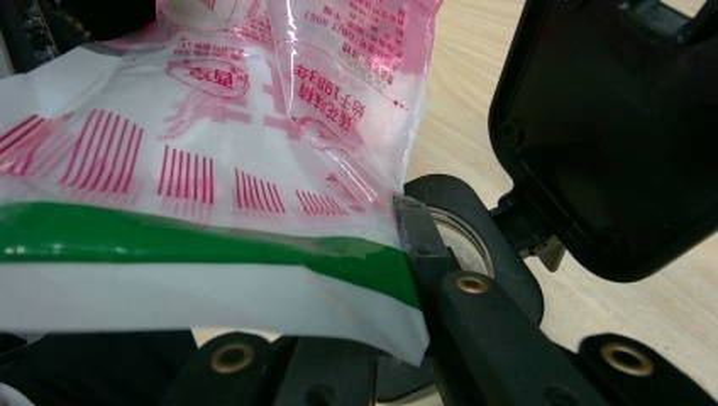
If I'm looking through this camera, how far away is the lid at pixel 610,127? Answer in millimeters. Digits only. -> 94
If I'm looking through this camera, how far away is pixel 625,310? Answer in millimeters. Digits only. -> 184
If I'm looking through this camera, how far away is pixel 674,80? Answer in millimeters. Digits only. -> 76
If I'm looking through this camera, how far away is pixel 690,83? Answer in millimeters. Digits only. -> 73
